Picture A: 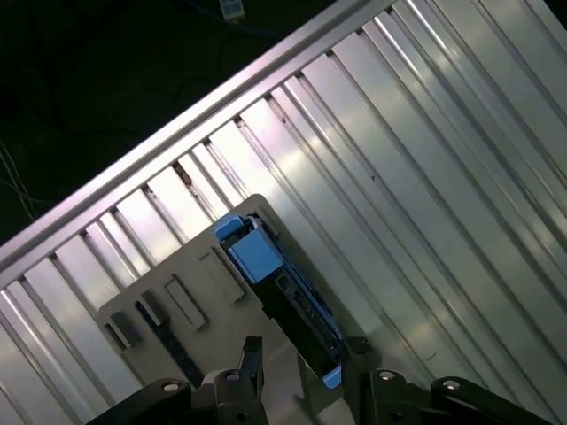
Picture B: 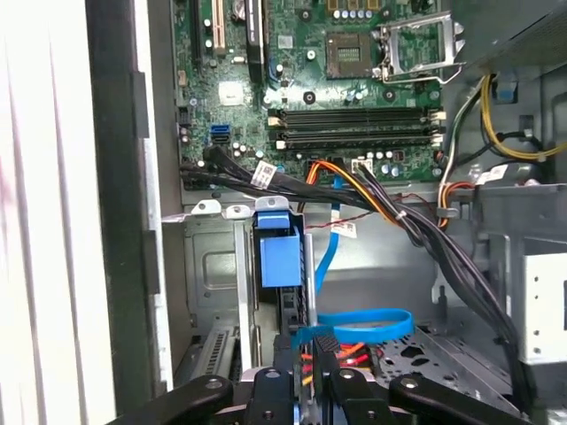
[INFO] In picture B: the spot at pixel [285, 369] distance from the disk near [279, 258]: 7.1 cm.
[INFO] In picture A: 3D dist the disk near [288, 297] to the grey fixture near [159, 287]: 19.3 cm.
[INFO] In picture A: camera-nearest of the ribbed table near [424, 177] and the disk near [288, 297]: The disk.
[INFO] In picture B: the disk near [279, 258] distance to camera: 18.6 cm.
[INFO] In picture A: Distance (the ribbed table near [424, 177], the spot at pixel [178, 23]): 113.0 cm.
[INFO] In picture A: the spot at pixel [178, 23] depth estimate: 117.9 cm.
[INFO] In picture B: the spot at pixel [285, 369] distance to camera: 12.3 cm.
